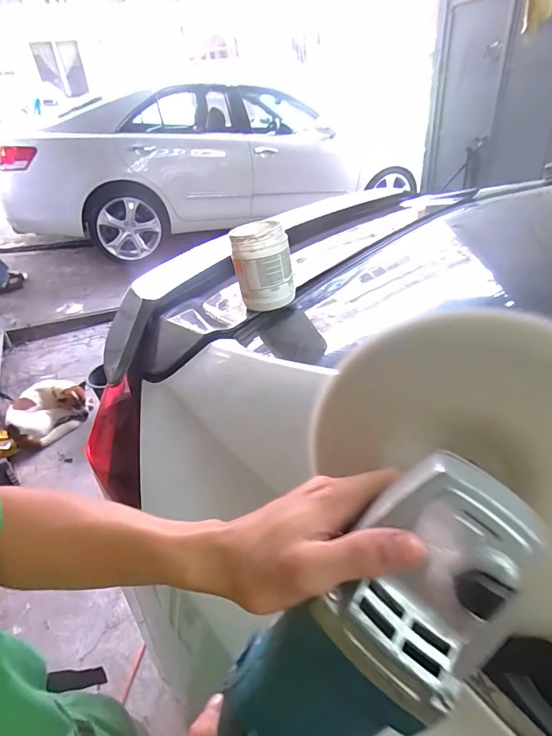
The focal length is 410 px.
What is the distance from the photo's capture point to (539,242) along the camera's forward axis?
39.33 inches

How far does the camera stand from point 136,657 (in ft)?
3.88

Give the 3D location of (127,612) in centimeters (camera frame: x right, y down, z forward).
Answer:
(-46.7, 76.9, 127.7)

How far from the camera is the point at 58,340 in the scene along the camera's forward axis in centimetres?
250.4

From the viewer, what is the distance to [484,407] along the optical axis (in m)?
0.28

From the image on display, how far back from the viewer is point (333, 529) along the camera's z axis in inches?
9.07

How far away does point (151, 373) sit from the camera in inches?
27.14

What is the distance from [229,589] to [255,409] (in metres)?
0.33

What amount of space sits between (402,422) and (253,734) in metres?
0.22

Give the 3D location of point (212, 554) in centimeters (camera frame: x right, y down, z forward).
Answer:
(-3.8, 11.1, 24.3)

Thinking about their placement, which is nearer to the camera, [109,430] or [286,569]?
[286,569]

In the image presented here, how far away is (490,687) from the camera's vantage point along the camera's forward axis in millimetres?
303

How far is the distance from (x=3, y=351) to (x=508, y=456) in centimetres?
272.1

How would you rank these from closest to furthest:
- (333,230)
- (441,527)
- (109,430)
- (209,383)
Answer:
1. (441,527)
2. (209,383)
3. (109,430)
4. (333,230)

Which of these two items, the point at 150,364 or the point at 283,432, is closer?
the point at 283,432

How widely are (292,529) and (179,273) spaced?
880 millimetres

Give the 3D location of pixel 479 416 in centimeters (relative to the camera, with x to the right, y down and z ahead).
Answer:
(14.2, 3.4, 28.3)

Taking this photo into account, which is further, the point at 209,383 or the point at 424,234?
the point at 424,234

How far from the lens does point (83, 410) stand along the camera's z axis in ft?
6.44

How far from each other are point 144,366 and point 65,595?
41.95 inches

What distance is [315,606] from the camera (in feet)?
0.70

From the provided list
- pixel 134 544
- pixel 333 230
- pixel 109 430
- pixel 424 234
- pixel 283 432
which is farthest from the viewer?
pixel 333 230

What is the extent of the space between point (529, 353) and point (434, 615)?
0.17 metres
